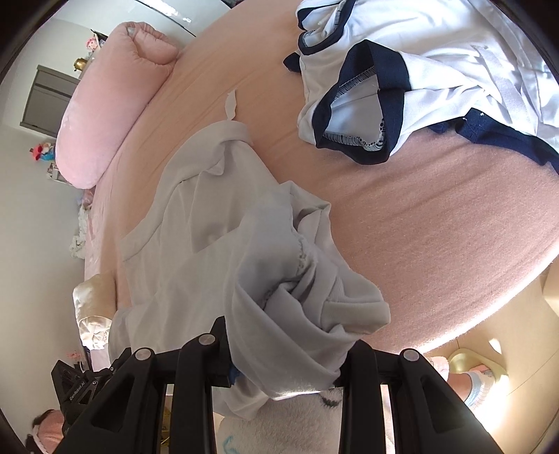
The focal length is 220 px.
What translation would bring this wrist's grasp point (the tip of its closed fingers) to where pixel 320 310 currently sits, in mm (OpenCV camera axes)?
(13, -13, -56)

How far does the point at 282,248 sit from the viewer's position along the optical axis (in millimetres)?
80

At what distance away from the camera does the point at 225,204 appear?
16.2cm

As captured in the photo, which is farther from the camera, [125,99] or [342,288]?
[125,99]

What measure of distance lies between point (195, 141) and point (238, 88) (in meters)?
0.149

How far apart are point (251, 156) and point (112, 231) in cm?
52.7

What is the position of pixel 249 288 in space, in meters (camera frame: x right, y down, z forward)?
(-0.010, 0.016, 0.074)

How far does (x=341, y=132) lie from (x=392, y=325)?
122 millimetres

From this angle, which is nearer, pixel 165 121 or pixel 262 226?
pixel 262 226

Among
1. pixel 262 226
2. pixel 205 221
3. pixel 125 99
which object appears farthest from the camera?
pixel 125 99

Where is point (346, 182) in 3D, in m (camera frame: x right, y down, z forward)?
(0.044, -0.040, 0.133)

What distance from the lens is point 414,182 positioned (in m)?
0.107

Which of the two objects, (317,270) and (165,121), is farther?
(165,121)

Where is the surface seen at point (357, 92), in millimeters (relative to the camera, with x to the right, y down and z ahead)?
(47, -91, 101)

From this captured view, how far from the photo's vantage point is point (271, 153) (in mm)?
178

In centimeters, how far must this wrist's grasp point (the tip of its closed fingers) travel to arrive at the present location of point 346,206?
7.3

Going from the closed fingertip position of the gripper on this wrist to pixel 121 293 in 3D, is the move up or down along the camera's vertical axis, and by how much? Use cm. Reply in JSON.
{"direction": "down", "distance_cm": 6.4}

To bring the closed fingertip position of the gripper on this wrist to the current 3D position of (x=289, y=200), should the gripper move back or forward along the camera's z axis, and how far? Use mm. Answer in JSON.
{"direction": "back", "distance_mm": 25}

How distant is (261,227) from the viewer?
88mm

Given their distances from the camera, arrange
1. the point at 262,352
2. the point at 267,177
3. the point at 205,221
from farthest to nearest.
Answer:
the point at 205,221, the point at 267,177, the point at 262,352

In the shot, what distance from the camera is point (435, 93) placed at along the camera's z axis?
0.234 ft

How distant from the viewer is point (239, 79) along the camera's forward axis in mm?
253

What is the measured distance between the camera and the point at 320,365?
0.064 metres

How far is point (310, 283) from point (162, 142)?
43.8 centimetres

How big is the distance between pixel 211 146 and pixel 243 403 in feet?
0.606

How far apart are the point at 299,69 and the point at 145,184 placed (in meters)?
0.341

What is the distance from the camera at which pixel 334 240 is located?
5.19 inches
